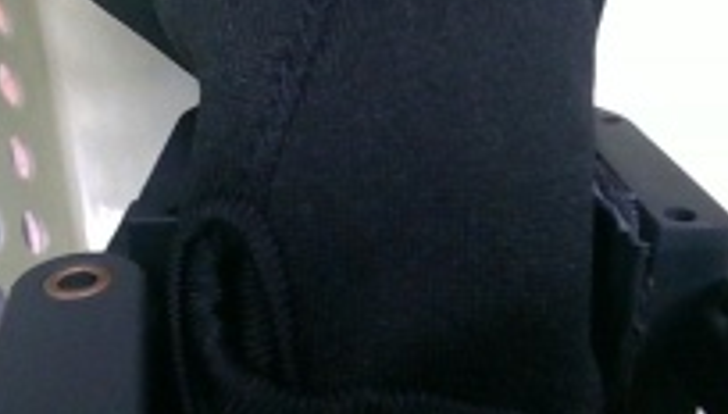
Prompt: How far does the camera sit from pixel [651, 194]?
a: 8.3 cm
b: 13.2 cm
Response: a

Prompt: Can you tell how far the black glove located at [397, 73] is from the camera?
a: 7.3 cm
b: 3.9 cm
c: 2.0 cm
Response: a

Prompt: please estimate depth for pixel [569, 108]
a: 5.2 cm
b: 3.5 cm
c: 11.2 cm
d: 7.6 cm
Response: d

Prompt: At what distance from the camera does pixel [305, 223] appear?
a: 17.1 cm
b: 11.2 cm
c: 4.8 cm
d: 7.3 cm
Response: d

Prompt: Give me the direct distance from pixel [554, 258] to the black glove located at [397, 73].
a: 2.3 cm
b: 1.1 cm
Response: a

Prompt: Is pixel [554, 258] at less than 20 cm from the camera?
a: Yes
b: No
Response: a

